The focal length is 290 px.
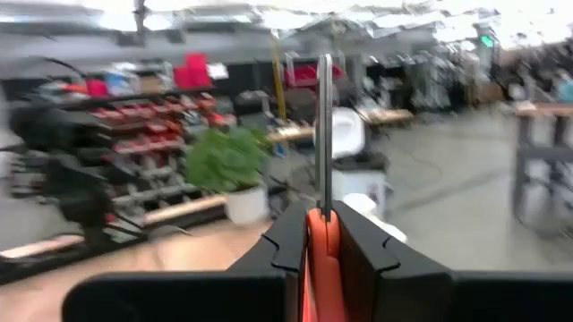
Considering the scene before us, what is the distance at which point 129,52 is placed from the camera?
416.4 centimetres

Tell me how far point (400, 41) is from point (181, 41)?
3.492 m

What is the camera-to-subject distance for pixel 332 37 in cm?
465.5

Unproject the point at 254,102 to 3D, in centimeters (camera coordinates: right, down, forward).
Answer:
(-26.3, -47.7, 230.4)

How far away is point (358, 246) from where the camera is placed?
2.78 inches

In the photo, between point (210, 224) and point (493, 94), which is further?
point (493, 94)

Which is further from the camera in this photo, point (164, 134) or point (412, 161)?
point (412, 161)

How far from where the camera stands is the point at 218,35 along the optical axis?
440.8 centimetres

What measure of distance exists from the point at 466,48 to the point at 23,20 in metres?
6.446

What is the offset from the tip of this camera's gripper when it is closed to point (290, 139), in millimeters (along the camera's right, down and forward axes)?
(12, -197, 2212)

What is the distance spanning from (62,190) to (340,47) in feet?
15.895

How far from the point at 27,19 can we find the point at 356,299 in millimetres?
5443

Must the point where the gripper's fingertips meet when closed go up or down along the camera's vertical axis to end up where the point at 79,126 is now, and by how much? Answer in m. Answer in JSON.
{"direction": "up", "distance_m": 0.074}

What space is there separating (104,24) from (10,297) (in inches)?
182.32

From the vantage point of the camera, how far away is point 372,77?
4.826m

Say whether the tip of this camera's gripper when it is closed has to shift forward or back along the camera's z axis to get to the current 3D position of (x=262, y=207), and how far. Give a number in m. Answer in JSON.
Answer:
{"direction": "forward", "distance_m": 0.546}

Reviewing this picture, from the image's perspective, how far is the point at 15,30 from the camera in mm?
3776

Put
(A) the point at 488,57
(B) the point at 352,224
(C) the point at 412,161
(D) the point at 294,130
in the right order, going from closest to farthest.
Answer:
1. (B) the point at 352,224
2. (D) the point at 294,130
3. (C) the point at 412,161
4. (A) the point at 488,57

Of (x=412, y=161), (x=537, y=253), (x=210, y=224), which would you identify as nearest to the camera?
(x=210, y=224)

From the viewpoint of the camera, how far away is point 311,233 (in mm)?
86

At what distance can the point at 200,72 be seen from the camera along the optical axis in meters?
2.139

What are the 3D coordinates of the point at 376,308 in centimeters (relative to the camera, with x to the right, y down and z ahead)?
(1.9, 3.2, 6.2)

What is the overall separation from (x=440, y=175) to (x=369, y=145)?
1.232 meters

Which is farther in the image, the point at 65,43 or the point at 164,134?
the point at 65,43

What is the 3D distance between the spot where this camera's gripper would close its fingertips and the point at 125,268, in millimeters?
569

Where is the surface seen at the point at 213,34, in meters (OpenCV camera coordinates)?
(-1.133, -1.953, 4.385)

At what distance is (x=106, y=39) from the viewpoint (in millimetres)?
4063
